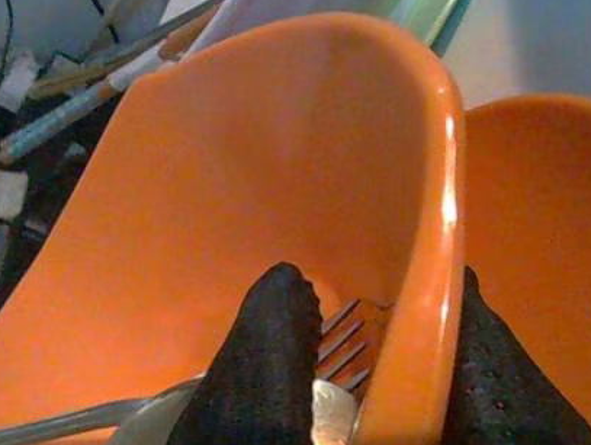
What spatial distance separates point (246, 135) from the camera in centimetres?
15.3

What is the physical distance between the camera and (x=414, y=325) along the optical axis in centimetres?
6.6

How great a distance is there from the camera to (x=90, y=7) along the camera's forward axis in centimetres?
54.0

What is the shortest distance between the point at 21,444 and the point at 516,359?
5.78 inches

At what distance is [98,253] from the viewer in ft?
0.659

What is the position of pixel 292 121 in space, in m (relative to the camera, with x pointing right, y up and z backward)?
(-0.001, 0.023, -0.135)

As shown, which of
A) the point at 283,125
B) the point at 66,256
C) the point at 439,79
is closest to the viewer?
the point at 439,79

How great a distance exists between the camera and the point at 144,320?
19.3cm

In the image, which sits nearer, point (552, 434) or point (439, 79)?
point (552, 434)

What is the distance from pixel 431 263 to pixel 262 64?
0.083 meters

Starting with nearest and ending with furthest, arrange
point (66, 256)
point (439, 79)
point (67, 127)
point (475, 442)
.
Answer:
point (475, 442) → point (439, 79) → point (66, 256) → point (67, 127)

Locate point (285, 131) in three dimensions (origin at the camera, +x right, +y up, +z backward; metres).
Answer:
(-0.002, 0.021, -0.139)

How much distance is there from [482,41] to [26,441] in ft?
0.594

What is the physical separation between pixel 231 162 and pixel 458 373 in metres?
0.107

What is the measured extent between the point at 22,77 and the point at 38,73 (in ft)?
0.046

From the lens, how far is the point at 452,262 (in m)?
0.070

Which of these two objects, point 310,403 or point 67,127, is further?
point 67,127

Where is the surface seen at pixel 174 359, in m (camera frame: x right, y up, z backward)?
(-0.038, -0.043, -0.185)

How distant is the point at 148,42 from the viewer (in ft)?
0.901

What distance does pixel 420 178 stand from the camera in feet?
0.263

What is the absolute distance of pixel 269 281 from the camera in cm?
9.4

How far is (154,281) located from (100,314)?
0.074ft

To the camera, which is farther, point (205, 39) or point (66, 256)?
point (66, 256)
